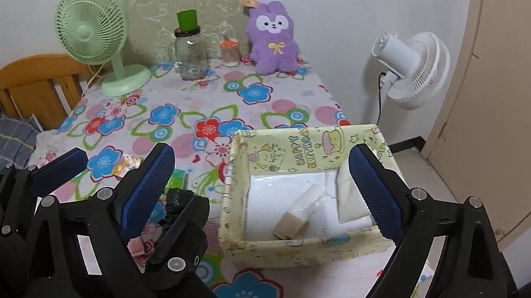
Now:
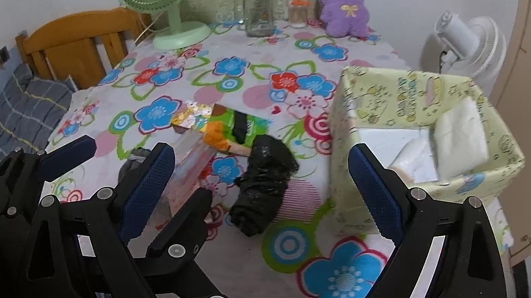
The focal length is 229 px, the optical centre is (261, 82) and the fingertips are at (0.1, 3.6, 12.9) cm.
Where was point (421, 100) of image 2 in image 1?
[319, 150]
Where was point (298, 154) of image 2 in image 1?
[210, 199]
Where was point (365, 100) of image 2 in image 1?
[261, 155]
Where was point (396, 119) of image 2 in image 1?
[297, 167]
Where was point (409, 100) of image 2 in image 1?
[305, 152]
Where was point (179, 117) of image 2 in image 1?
[118, 168]
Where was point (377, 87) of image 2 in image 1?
[269, 144]
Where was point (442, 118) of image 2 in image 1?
[344, 164]
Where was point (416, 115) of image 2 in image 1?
[317, 163]
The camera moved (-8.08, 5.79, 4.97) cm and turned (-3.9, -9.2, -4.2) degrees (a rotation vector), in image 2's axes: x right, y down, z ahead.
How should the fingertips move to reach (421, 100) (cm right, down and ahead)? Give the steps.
In image 1: (319, 150)
Lens distortion: too large to triangulate
Estimated depth ≈ 23.3 cm
Right of the camera ≈ 19.8 cm
Down from the camera ≈ 2.2 cm
From the fingertips = (right, down, depth) - fingertips = (19.8, 2.2, 23.3) - (0.1, 3.6, 12.9) = (19.7, -1.4, 10.4) cm
Between the fingers? no
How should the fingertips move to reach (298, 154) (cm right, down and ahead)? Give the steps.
In image 1: (210, 199)
Lens distortion: too large to triangulate
Estimated depth ≈ 26.6 cm
Right of the camera ≈ 4.6 cm
Down from the camera ≈ 8.8 cm
From the fingertips = (right, down, depth) - fingertips = (4.6, 8.8, 26.6) - (0.1, 3.6, 12.9) = (4.5, 5.2, 13.7) cm
Between the fingers? no
